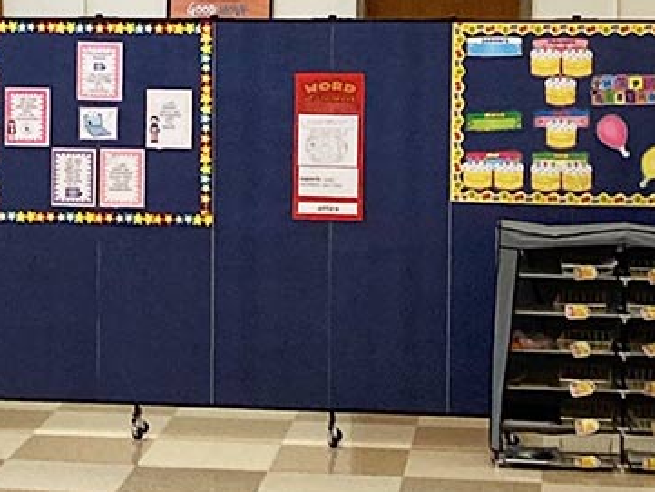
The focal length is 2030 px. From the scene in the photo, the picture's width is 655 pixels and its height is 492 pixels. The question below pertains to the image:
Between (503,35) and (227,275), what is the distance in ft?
5.65

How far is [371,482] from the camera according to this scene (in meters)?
9.01

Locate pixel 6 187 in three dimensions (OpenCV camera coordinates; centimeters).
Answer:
(-155, -28, 975)

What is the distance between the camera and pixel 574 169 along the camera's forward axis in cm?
954

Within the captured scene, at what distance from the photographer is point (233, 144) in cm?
966

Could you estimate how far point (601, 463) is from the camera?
30.5 feet

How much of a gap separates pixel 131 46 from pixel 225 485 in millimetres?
2182

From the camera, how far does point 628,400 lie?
30.8 ft

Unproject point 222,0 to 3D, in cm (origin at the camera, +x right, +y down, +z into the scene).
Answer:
(-63, -146, 1210)

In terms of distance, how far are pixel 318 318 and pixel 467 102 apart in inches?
48.8

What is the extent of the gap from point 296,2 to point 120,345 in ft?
10.3

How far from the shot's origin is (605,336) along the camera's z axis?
30.8 feet

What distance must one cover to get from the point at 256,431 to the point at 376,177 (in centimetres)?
144

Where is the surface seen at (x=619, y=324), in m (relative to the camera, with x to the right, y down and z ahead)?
(1.32, 0.35, 9.35)

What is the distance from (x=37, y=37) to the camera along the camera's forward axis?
9.66 m

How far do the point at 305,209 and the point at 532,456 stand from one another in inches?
61.5

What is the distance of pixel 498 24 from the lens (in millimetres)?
9473

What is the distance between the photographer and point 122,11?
12.1m
